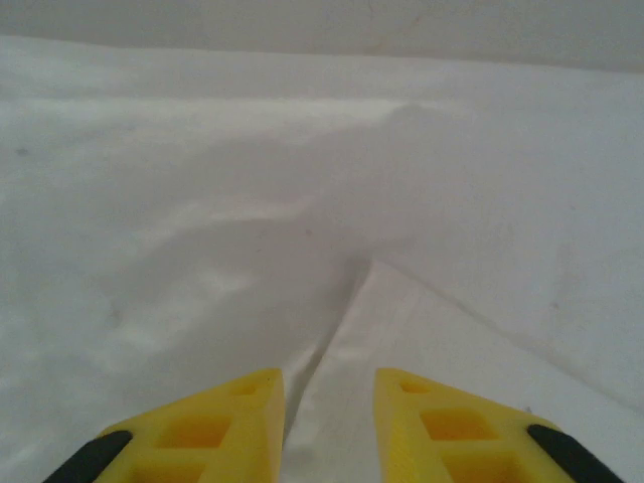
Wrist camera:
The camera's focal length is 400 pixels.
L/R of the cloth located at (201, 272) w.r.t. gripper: left
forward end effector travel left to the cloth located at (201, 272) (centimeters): 4.2
